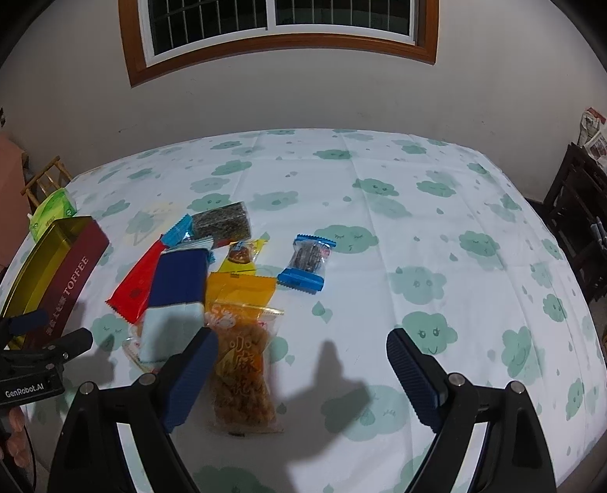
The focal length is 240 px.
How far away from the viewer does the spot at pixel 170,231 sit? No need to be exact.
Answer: about 9 in
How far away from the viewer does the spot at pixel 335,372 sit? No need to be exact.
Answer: about 6 in
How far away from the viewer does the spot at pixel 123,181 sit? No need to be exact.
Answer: about 16 in
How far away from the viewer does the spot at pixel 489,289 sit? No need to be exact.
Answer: about 8 in
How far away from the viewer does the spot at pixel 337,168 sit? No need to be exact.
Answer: about 15 in
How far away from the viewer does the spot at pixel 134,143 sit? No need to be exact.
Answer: about 42 in
